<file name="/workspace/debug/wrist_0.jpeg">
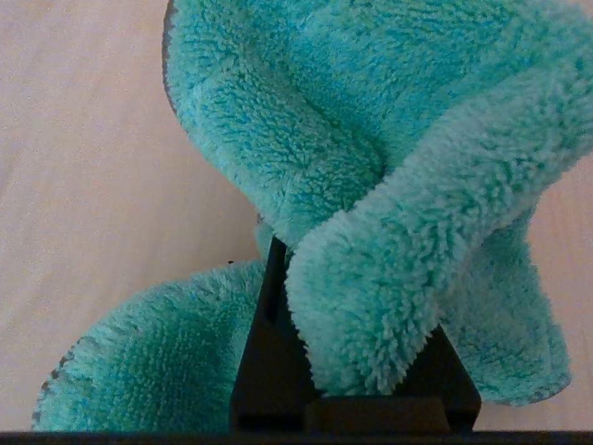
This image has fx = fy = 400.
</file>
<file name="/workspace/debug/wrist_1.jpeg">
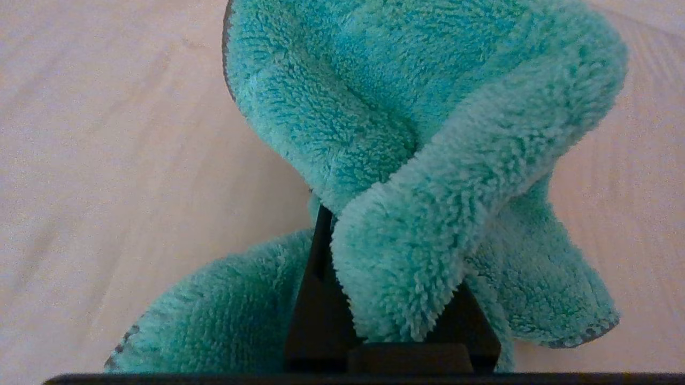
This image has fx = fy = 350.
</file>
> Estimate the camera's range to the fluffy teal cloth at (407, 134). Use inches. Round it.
4 inches
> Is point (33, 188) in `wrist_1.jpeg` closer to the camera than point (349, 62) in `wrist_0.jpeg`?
nope
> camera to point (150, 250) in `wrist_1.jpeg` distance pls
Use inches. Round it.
5 inches
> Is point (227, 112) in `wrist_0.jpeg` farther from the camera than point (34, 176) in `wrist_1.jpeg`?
nope
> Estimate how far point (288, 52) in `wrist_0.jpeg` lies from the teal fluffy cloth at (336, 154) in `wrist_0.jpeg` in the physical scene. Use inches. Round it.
1 inch
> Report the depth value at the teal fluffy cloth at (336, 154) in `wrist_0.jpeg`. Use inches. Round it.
4 inches
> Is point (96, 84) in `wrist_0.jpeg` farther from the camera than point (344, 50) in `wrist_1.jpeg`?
yep
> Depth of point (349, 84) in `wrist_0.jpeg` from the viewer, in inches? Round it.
4 inches
